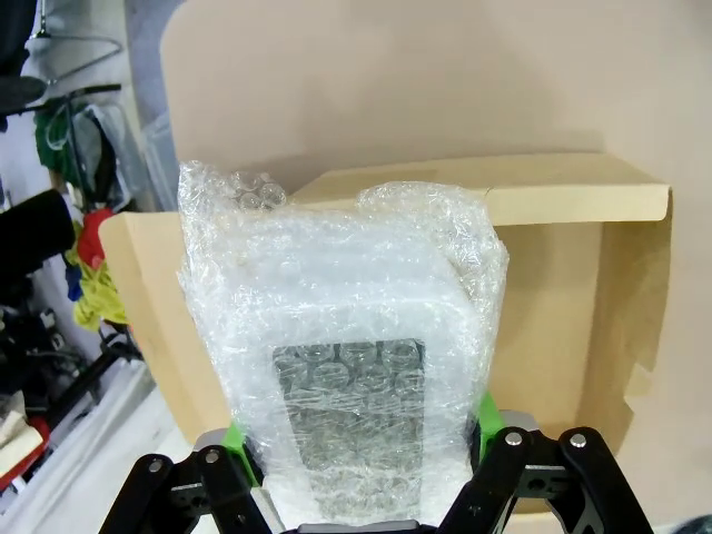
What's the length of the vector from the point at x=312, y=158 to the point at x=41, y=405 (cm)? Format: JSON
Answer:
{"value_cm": 261.0}
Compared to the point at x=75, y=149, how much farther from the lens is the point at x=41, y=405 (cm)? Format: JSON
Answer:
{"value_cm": 72.0}
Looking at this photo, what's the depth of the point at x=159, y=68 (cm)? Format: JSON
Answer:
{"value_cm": 112.0}
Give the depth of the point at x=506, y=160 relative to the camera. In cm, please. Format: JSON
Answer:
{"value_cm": 21.1}
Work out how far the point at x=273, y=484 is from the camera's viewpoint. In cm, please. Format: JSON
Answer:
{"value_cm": 12.5}
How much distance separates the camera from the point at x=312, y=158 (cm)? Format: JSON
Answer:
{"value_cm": 25.2}
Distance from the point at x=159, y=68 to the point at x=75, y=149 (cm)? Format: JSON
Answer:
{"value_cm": 40.2}
